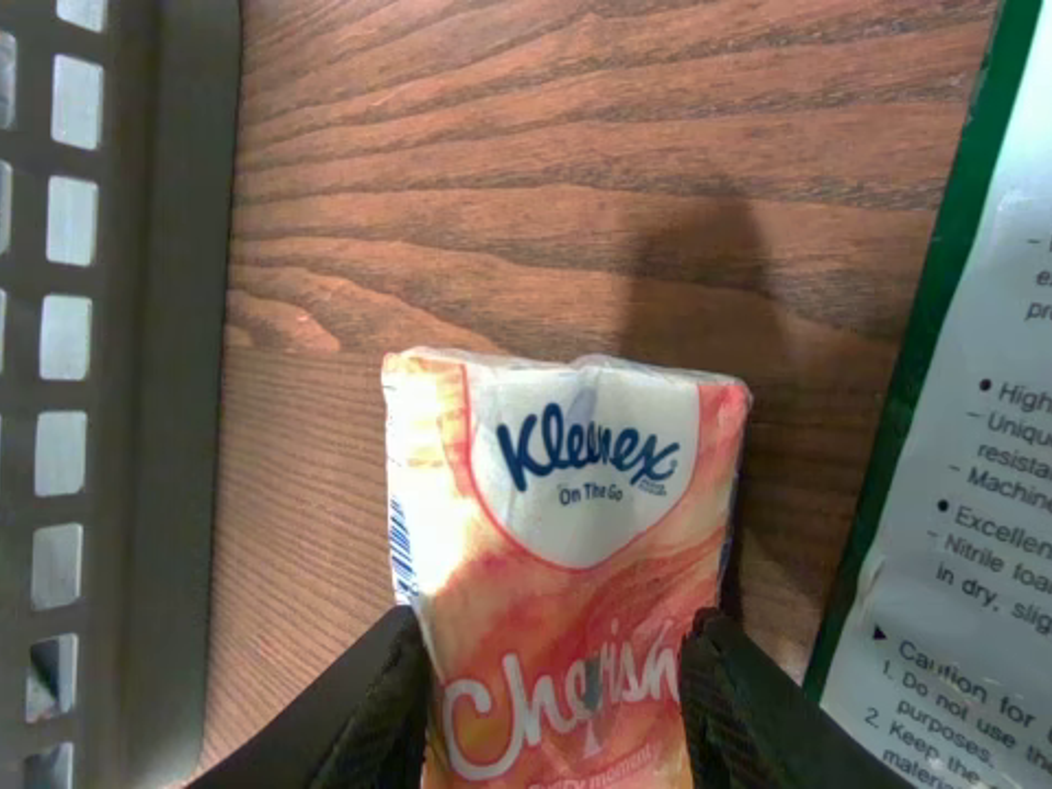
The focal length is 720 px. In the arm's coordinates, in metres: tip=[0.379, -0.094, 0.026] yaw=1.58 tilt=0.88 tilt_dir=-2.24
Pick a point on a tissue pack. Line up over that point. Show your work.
Tissue pack: pixel (575, 546)
Spot straight below the gripper: (539, 647)
Gap right in the image ≈ 0.010 m
Gap up in the image ≈ 0.015 m
Image right, in the arm's axes = (cos(yaw), sin(yaw)) = (cos(1.58), sin(1.58)) = (-0.009, 1.000)
Image up, in the arm's axes = (-sin(yaw), cos(yaw)) = (-1.000, -0.009)
Move = gap right * image right + gap up * image up = 0.010 * (-0.009, 1.000) + 0.015 * (-1.000, -0.009) = (-0.015, 0.010) m
Target = tip + move = (0.379, -0.094) + (-0.015, 0.010) = (0.364, -0.084) m
Length of the move = sqrt((-0.015)^2 + 0.010^2) = 0.018 m
Lined up to begin with (within 0.02 m)? 0.018 < 0.02, so yes
